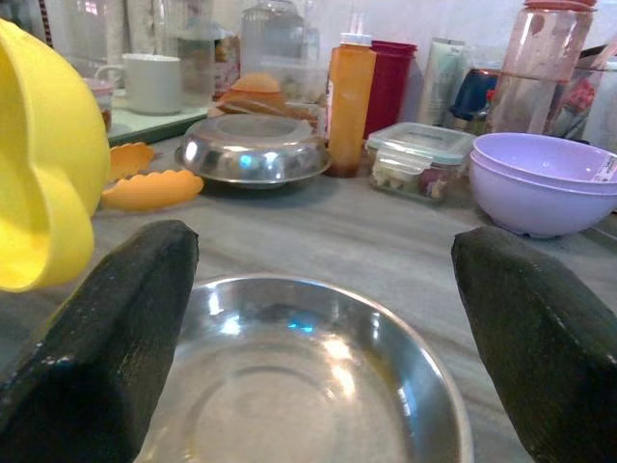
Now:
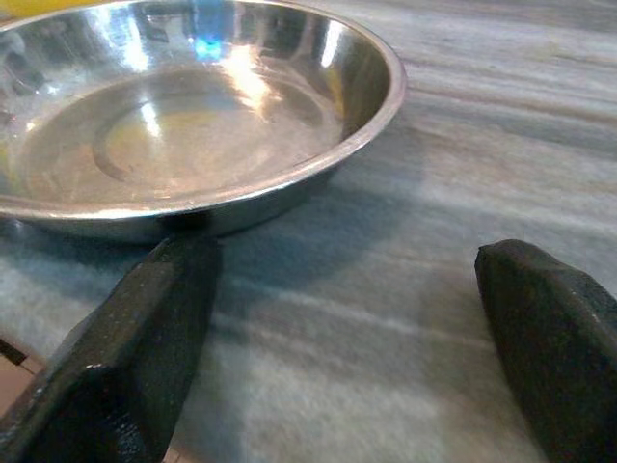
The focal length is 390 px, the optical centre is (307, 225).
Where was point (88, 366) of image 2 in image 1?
on the gripper
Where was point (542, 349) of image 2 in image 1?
on the gripper
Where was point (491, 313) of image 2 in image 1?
on the gripper
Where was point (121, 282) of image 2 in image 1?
on the gripper
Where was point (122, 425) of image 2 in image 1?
on the gripper
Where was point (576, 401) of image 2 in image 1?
on the gripper
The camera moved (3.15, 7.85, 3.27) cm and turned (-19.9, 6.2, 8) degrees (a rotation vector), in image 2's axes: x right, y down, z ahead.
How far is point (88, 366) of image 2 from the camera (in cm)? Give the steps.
In image 1: it moves with the camera, so can't triangulate
Estimated depth ≈ 5.5 cm
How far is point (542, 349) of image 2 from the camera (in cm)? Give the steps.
In image 1: it moves with the camera, so can't triangulate
Estimated depth ≈ 7.0 cm
